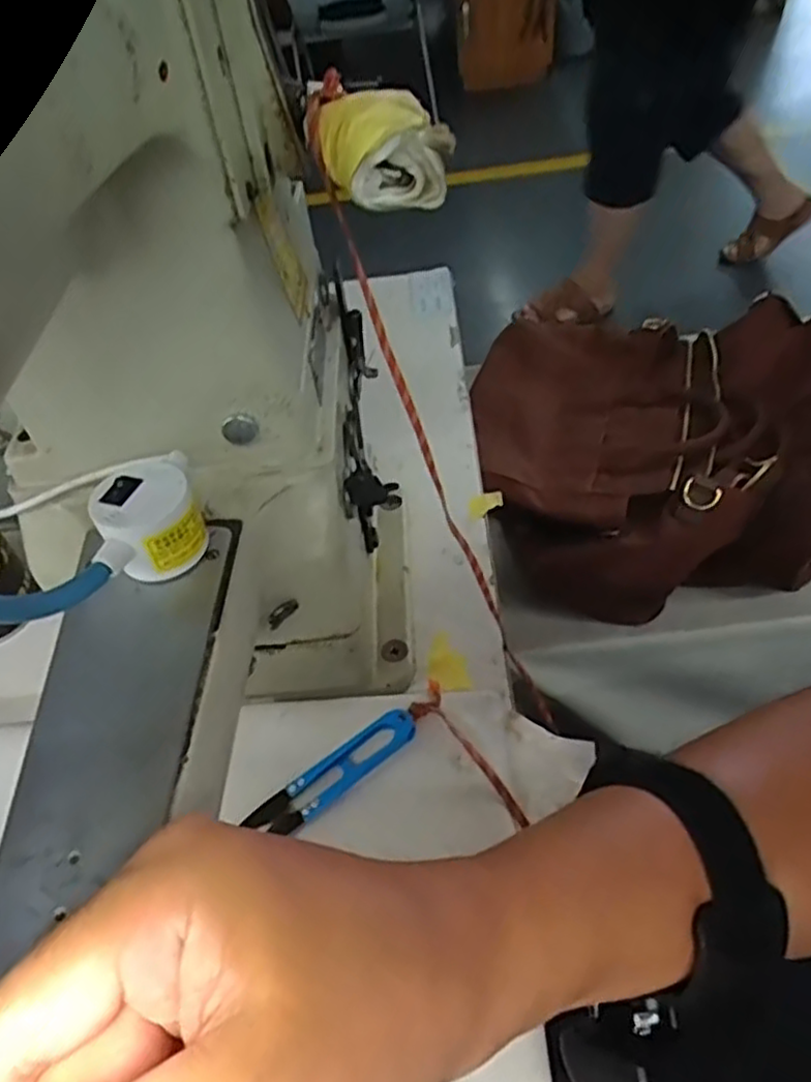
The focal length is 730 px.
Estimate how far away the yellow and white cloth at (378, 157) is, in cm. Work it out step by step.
Edges: (319, 146), (455, 146)
Actual span ≈ 4.4 cm
Span in pixels = 455 − 319 = 136 px
Depth = focal length × actual span / span in pixels = 730 × 4.4 / 136 = 23.6 cm
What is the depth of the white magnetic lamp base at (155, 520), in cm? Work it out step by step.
Edges: (149, 458), (149, 584)
Actual span ≈ 4.8 cm
Span in pixels = 584 − 458 = 126 px
Depth = focal length × actual span / span in pixels = 730 × 4.8 / 126 = 27.8 cm
